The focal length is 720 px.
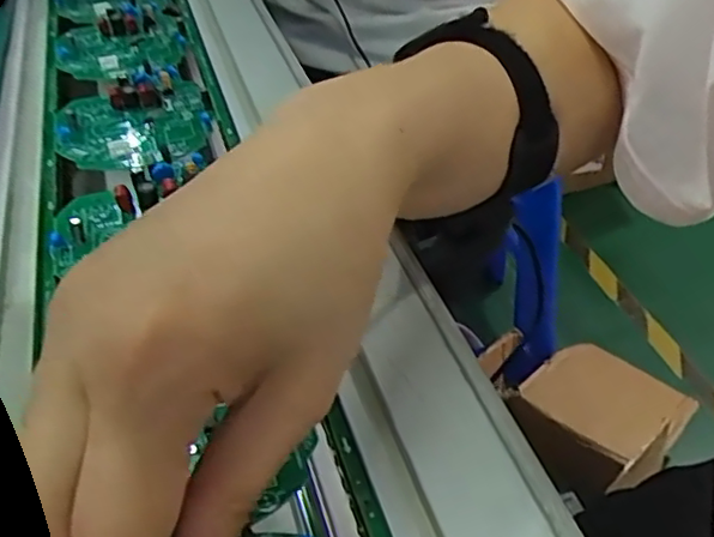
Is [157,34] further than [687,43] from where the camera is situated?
Yes

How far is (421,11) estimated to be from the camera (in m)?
0.68

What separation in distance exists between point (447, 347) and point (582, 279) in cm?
112.0

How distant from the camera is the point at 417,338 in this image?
24.5 cm

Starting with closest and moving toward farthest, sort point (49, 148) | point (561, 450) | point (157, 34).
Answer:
1. point (49, 148)
2. point (157, 34)
3. point (561, 450)

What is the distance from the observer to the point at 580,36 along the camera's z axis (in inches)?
12.21

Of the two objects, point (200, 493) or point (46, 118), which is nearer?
point (200, 493)

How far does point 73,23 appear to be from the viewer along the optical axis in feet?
1.60

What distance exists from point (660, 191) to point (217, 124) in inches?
8.58

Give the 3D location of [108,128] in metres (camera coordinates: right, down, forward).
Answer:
(-0.131, -0.073, 0.376)

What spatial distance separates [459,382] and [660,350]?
1074 millimetres

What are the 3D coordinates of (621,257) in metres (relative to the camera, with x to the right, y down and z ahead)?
(0.474, -0.020, 1.284)

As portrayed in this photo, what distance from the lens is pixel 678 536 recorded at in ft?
1.28

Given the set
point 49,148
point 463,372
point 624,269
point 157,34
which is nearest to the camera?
point 463,372

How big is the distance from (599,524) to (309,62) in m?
0.51

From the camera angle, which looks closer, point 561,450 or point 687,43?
point 687,43

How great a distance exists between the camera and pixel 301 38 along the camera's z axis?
71.8 cm

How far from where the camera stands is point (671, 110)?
0.906 feet

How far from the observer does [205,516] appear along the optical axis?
171 millimetres

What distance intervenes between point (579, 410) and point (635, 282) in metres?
0.44

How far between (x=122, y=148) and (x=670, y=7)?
25.2cm

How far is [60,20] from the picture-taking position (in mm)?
491

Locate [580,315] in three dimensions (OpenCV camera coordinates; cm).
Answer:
(40.7, 8.6, 130.3)
